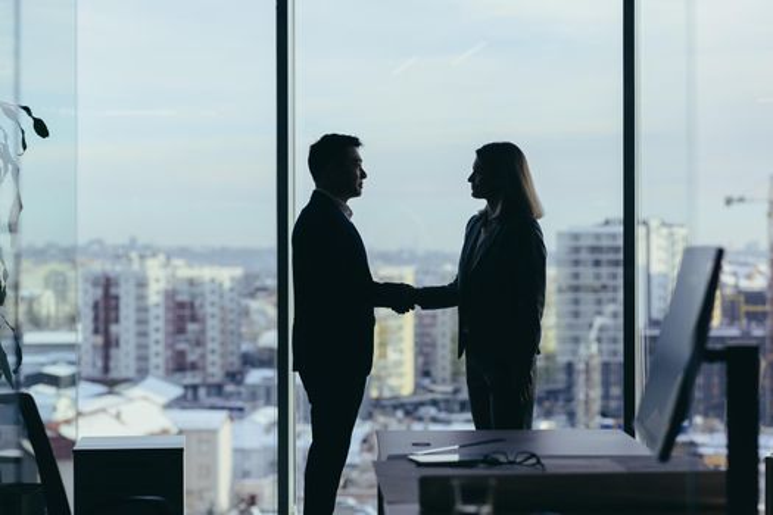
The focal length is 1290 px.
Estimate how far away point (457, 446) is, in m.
3.476
